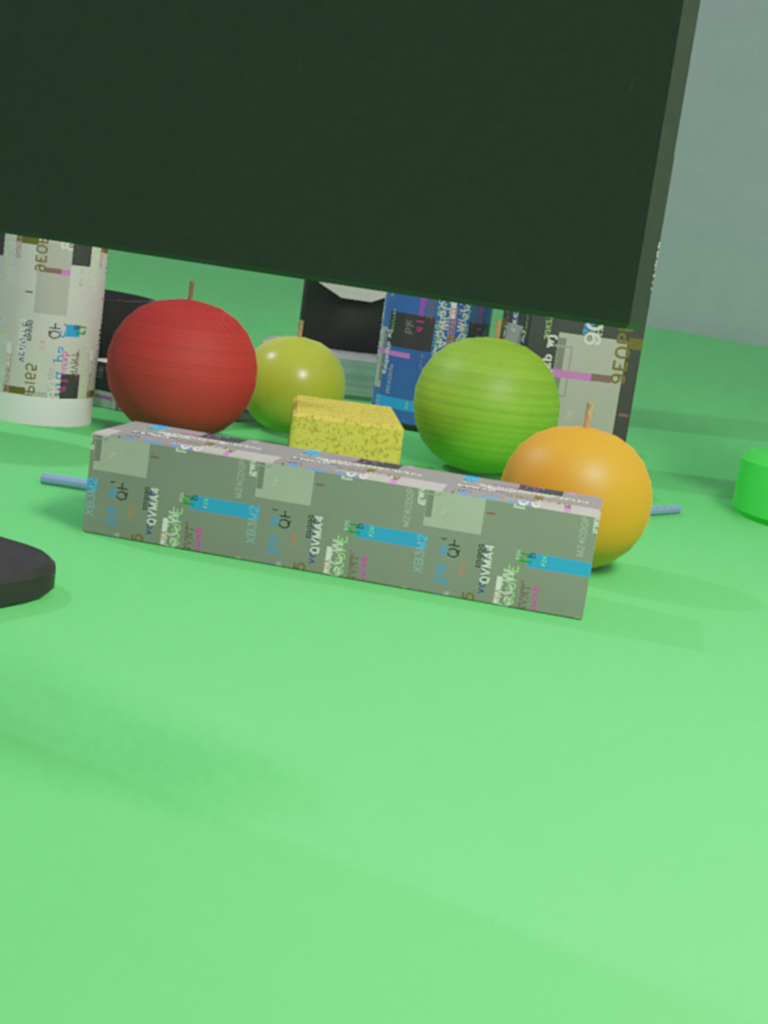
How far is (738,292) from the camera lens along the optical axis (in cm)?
457.2

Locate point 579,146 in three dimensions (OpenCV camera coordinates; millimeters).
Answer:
(34, -63, 239)

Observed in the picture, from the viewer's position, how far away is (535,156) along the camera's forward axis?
24.3 cm

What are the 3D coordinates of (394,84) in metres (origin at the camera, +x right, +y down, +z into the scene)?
(0.002, -0.079, 0.256)

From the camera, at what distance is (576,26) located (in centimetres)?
23.8

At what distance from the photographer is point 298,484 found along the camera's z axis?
0.484m

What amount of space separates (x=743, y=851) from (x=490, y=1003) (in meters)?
0.096

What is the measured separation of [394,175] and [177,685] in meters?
0.150

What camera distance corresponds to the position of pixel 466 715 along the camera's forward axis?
35.7 centimetres

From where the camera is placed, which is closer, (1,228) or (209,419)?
(1,228)

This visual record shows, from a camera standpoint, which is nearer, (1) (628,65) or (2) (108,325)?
(1) (628,65)

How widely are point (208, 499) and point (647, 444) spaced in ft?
2.064

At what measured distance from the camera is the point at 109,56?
28.8cm

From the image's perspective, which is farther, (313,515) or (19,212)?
(313,515)

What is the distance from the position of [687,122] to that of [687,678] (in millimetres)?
4721

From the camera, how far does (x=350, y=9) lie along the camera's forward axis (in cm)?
25.9

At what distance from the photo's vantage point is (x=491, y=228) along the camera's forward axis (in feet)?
0.816

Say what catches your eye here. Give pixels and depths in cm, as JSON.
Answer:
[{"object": "sponge", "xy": [346, 429], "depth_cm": 69.5}]
